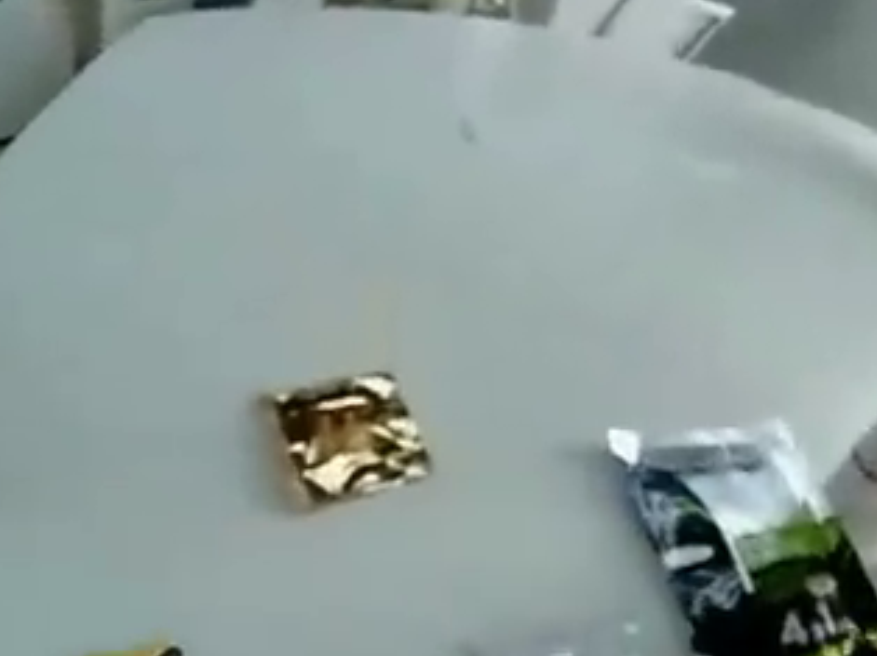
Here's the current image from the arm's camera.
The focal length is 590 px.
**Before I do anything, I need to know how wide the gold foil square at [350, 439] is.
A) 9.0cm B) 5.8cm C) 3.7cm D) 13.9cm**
B

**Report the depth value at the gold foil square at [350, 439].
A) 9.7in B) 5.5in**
A

